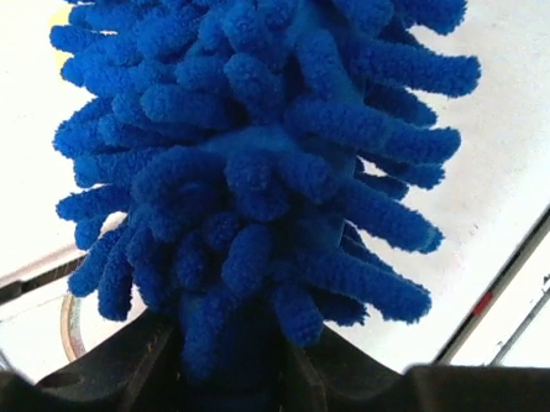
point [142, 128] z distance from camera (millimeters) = 100
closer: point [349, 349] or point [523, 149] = point [349, 349]
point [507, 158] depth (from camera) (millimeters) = 247
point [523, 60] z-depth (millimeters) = 251
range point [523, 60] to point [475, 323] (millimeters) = 131
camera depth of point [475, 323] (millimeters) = 241
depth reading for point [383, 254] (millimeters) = 258
